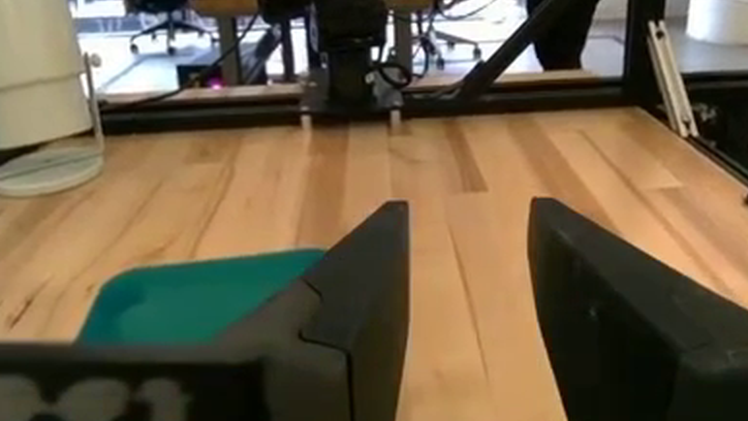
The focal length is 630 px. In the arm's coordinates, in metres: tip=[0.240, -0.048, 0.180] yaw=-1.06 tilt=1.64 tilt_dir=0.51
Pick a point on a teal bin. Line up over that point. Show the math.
Teal bin: pixel (165, 305)
Where the gripper would land: below the picture
Gap right in the picture ≈ -0.153 m
Gap up in the picture ≈ 0.203 m
Picture right, in the arm's axes = (cos(yaw), sin(yaw)) = (cos(-1.06), sin(-1.06)) = (0.489, -0.872)
Picture up, in the arm's axes = (-sin(yaw), cos(yaw)) = (0.872, 0.489)
Move = gap right × picture right + gap up × picture up = -0.153 × (0.489, -0.872) + 0.203 × (0.872, 0.489) = (0.102, 0.233) m
Goal = tip + move = (0.240, -0.048) + (0.102, 0.233) = (0.342, 0.185) m
Length of the move = √(0.102² + 0.233²) = 0.254 m
Already lined up (within 0.02 m)? 0.254 ≥ 0.02, so no
